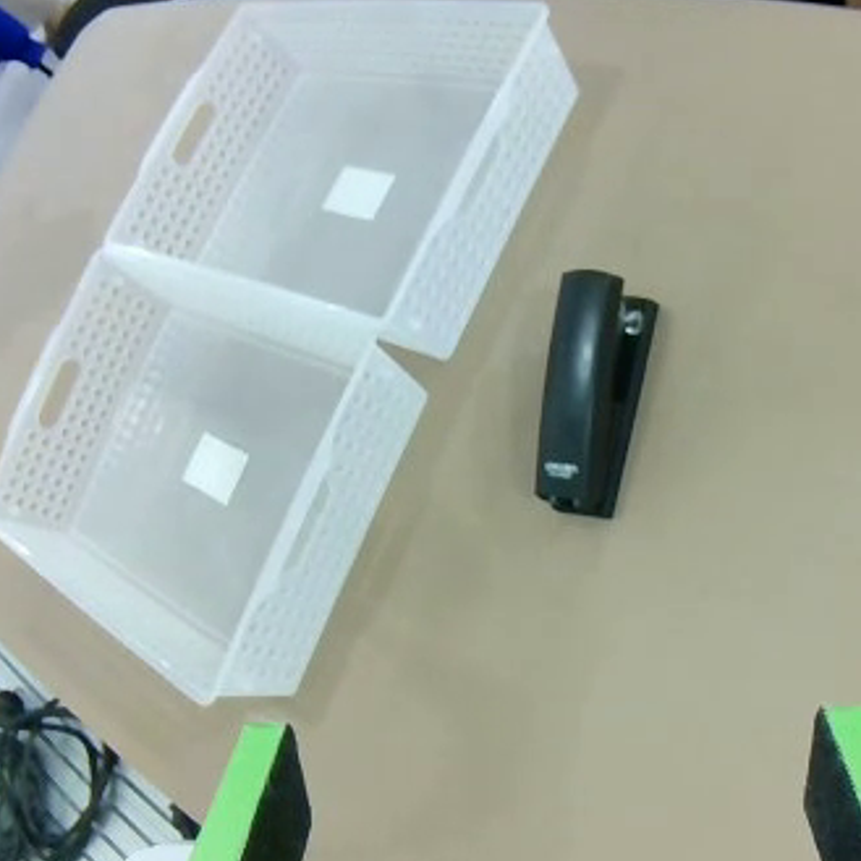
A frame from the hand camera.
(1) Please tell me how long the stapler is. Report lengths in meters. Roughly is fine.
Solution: Probably 0.11 m.
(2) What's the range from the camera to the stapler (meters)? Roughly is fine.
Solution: The camera is 0.45 m from the stapler.
